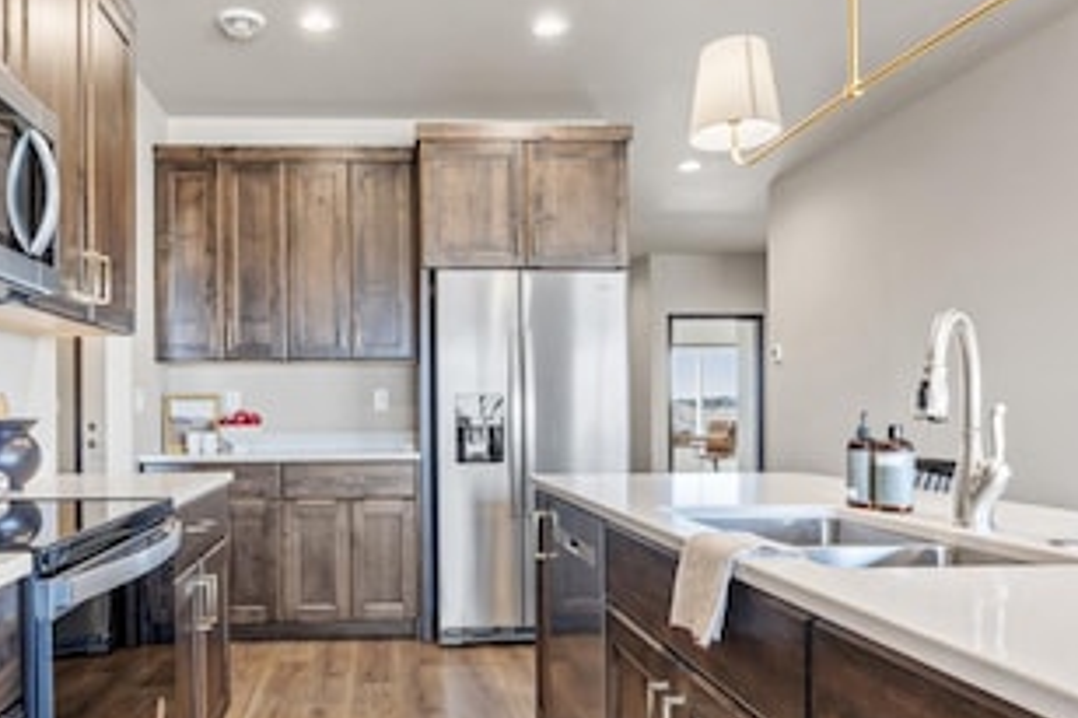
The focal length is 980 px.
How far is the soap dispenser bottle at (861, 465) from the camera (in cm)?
204.7
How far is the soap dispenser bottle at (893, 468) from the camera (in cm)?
198.2
